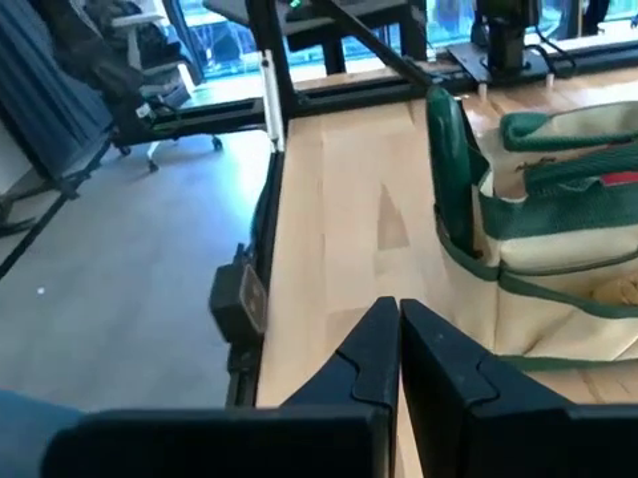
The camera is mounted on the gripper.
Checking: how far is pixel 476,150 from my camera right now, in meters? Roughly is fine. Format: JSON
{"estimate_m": 0.23}

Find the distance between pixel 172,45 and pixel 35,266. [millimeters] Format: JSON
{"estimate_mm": 1420}

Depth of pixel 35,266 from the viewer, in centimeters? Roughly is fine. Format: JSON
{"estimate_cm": 221}

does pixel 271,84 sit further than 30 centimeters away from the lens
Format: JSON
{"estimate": true}

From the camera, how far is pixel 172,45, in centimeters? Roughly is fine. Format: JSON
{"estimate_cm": 260}

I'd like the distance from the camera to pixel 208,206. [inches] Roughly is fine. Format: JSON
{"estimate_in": 91}

